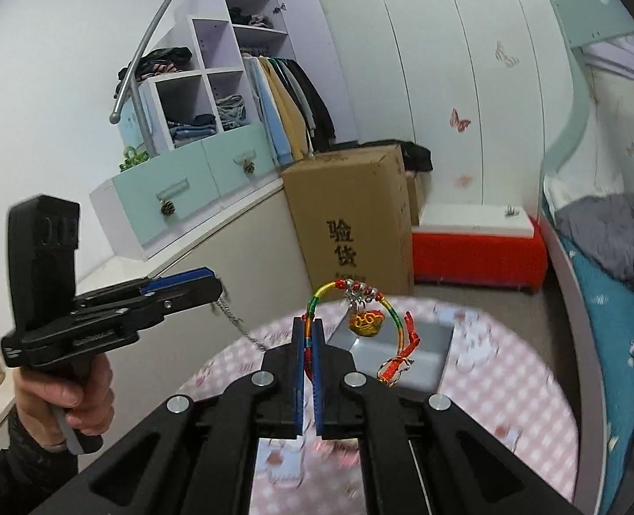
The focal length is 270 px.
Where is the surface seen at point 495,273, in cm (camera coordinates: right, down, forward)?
(93.6, 8.1, 119.5)

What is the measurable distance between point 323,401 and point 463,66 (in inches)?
62.76

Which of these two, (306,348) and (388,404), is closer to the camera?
(388,404)

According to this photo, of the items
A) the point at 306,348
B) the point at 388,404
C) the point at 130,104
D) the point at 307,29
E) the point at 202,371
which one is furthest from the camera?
the point at 307,29

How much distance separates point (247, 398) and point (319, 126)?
4.915ft

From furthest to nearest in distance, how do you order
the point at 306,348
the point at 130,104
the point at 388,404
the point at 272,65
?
the point at 272,65 > the point at 130,104 > the point at 306,348 > the point at 388,404

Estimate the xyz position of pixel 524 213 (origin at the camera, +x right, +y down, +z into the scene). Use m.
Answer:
(1.134, -0.242, 1.151)

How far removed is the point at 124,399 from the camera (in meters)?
0.562

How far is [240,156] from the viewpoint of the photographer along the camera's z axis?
1.036m

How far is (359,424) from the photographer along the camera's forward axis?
2.55 inches

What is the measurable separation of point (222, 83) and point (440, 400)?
4.495 feet

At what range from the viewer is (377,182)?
902 millimetres

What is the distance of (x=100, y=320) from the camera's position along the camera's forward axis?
107 millimetres

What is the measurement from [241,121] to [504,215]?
1408mm

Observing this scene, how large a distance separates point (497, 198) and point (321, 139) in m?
1.073

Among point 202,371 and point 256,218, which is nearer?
point 202,371

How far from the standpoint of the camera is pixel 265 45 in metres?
1.276

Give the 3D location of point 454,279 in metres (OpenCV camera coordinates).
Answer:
(0.746, 0.115, 1.335)

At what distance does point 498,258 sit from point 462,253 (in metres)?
0.203

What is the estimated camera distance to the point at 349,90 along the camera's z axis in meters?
1.372

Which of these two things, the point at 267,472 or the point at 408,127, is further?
the point at 408,127

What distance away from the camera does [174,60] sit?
0.726 metres

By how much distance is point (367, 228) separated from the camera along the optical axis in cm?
103.0
